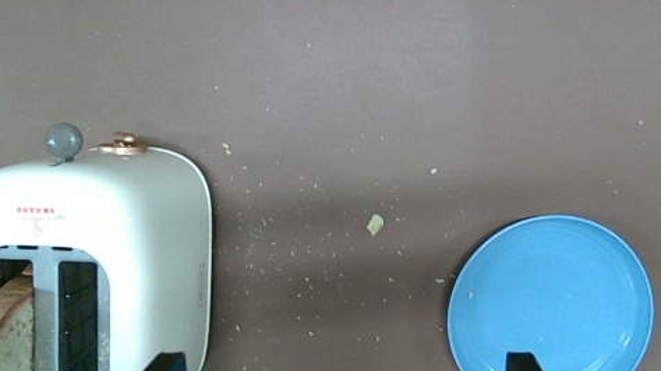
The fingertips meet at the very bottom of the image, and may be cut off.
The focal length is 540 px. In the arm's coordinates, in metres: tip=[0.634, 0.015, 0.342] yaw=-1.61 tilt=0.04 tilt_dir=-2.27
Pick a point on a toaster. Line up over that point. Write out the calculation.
Toaster: pixel (85, 237)
Going straight down, the gripper lands at: (361, 184)
Error right in the picture ≈ -0.175 m
Error up in the picture ≈ -0.006 m
Picture right, in the arm's axes = (cos(yaw), sin(yaw)) = (cos(-1.61), sin(-1.61)) = (-0.039, -0.999)
Picture up, in the arm's axes = (-sin(yaw), cos(yaw)) = (0.999, -0.039)
Move = error right · picture right + error up · picture up = -0.175 · (-0.039, -0.999) + (-0.006) · (0.999, -0.039) = (0.001, 0.175) m
Goal = tip + move = (0.634, 0.015) + (0.001, 0.175) = (0.635, 0.190) m
Distance to move = √(0.001² + 0.175²) = 0.175 m
Lined up before the move (within 0.02 m)? 0.175 ≥ 0.02, so no
